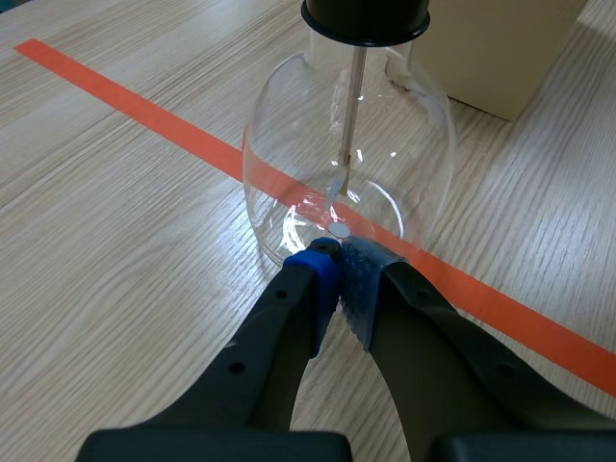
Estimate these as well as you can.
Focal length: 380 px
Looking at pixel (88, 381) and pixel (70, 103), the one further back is pixel (70, 103).
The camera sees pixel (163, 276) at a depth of 0.19 meters.
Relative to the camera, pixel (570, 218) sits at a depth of 0.22 meters.
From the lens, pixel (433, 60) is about 0.26 meters away.
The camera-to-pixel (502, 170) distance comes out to 0.24 meters.
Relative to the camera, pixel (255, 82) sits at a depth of 0.28 meters.
